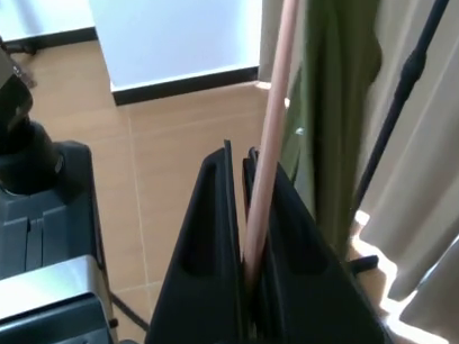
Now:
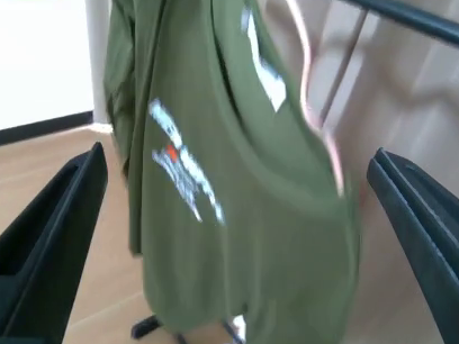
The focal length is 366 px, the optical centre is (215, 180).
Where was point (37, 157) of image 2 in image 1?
[202, 110]
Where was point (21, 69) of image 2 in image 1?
[198, 24]
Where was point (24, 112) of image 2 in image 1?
[195, 66]
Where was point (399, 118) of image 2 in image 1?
out of view
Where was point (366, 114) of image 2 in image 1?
out of view
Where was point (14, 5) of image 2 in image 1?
out of view
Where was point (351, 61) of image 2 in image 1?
out of view
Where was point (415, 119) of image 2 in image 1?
out of view
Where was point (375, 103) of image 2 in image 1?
out of view
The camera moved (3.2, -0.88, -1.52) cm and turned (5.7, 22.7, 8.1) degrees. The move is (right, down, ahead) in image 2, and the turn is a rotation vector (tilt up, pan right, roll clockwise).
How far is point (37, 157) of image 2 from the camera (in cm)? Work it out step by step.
In image 1: (202, 110)
Lens distortion: small
With the camera's turn undone = (202, 110) rotated by (-5.7, -22.7, -8.1) degrees = (40, 156)
Shift in x = 40 - 37 = 3 px, too small to triangulate
Depth by eye ~ 178.4 cm
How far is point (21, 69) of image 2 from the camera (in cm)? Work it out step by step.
In image 1: (198, 24)
Lens distortion: small
With the camera's turn undone = (198, 24) rotated by (-5.7, -22.7, -8.1) degrees = (23, 66)
Shift in y = 66 - 69 = -3 px, too small to triangulate
Depth by eye ~ 171.2 cm
